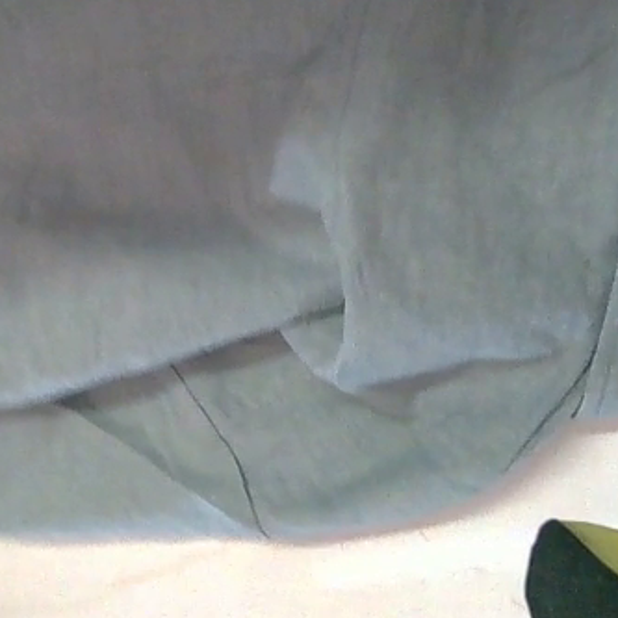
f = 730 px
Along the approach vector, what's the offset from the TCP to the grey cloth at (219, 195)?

238 mm.

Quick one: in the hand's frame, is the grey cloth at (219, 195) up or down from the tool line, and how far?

32 mm down.

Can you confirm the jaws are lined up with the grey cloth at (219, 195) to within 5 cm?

Yes.

